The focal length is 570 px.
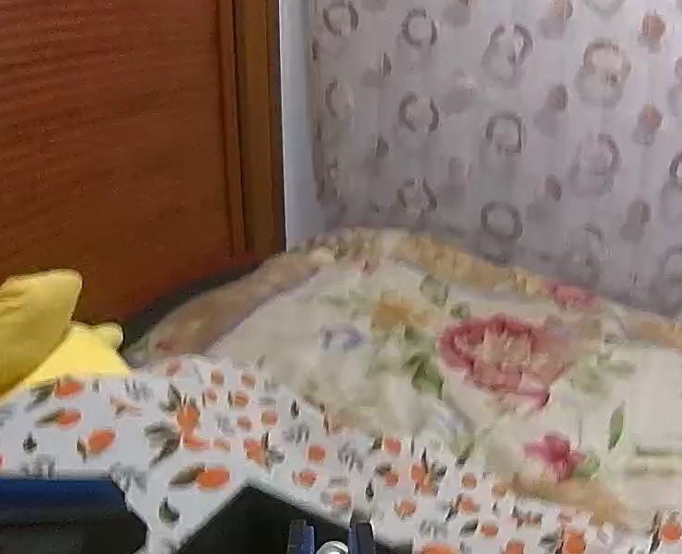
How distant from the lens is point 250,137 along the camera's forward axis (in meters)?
1.316

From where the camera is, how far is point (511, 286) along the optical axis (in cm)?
127.4

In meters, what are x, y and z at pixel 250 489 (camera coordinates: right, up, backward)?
(-0.042, -0.096, -0.245)

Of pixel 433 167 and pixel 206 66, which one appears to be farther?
pixel 433 167

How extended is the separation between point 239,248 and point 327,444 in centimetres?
80.1

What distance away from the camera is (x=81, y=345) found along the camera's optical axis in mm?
631

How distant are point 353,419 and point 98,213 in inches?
23.25

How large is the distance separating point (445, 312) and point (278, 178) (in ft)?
4.166

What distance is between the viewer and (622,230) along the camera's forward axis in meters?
1.785

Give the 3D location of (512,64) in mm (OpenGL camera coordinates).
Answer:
(574, 750, -1797)

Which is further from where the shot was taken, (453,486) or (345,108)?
(345,108)

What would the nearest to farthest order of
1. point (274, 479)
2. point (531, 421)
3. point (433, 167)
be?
point (274, 479)
point (531, 421)
point (433, 167)

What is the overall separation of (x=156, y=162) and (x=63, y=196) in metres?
0.231

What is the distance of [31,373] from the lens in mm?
576

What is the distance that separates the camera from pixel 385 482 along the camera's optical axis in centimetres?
63.5

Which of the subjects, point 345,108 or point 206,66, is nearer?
point 206,66

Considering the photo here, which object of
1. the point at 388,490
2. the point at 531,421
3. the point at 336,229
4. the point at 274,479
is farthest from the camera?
the point at 336,229

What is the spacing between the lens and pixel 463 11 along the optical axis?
5.941ft

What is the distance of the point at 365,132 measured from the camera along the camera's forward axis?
2.148 meters

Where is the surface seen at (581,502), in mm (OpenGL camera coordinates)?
(320, -281, -653)

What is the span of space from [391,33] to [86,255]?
146.4 cm

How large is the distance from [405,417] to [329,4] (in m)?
1.764

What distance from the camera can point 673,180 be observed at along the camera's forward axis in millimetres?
1643
